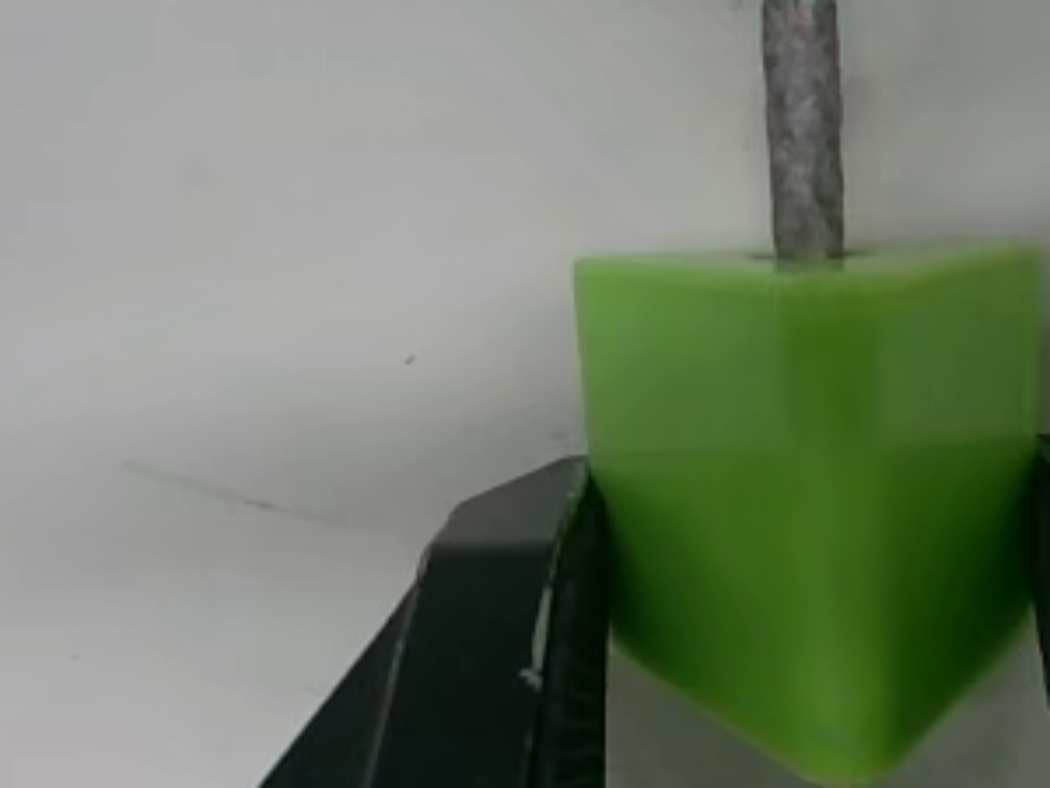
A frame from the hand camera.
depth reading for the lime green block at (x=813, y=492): 8 centimeters
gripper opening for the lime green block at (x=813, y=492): 3 centimeters
